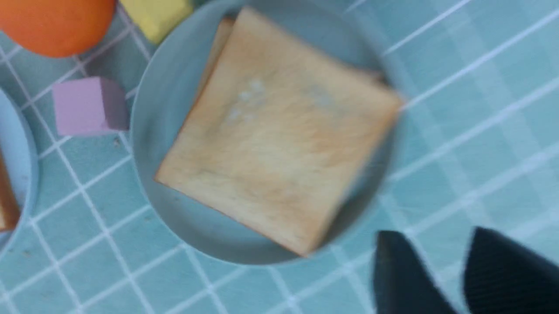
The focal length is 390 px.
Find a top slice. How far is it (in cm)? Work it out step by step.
Position in the image: (290, 120)
Endpoints: (237, 220), (323, 54)
Size in pixels = sqrt((323 - 237)**2 + (220 - 54)**2) = 187 px
Physical size ~ 12.3 cm
Distance = focal length * physical size / size in pixels = 390 * 12.3 / 187 = 25.7 cm
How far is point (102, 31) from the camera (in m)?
0.290
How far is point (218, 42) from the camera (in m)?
0.275
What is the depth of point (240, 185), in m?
0.260
